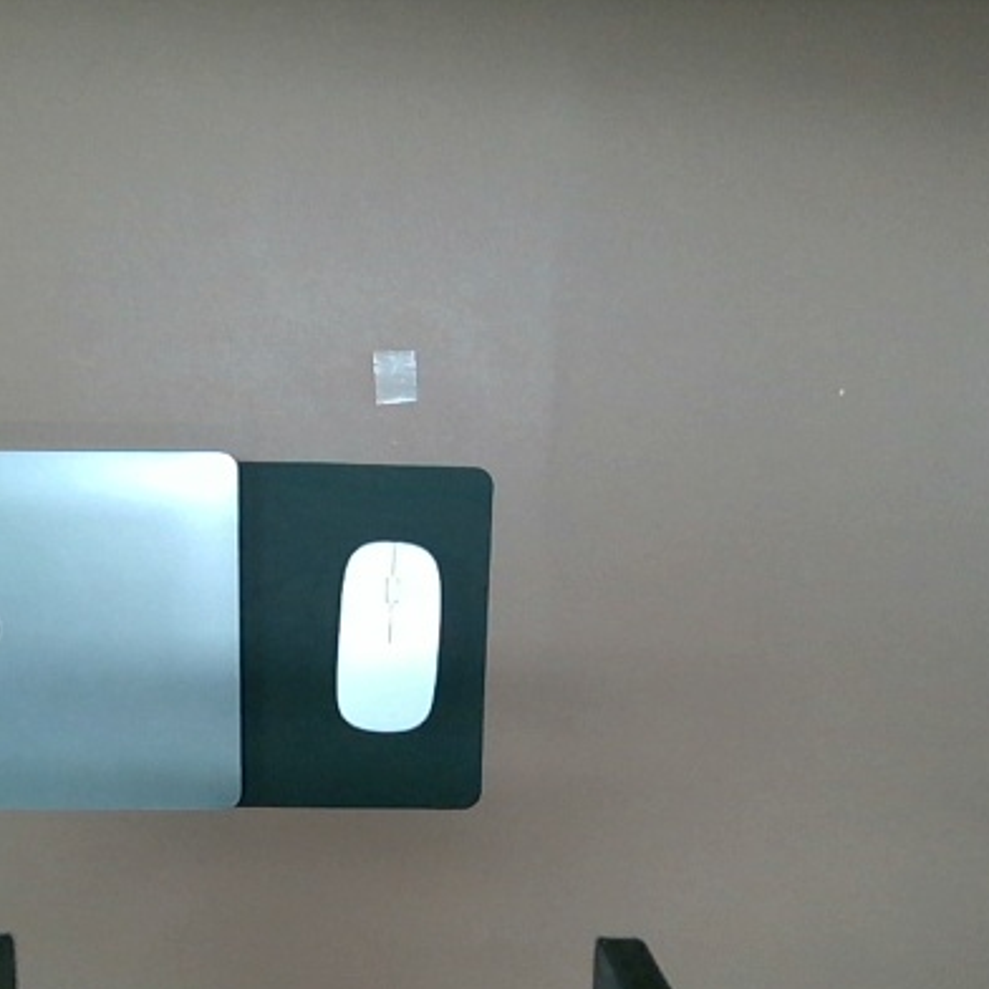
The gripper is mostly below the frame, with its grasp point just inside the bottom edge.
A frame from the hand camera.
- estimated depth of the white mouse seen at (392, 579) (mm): 578
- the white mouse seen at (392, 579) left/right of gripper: right
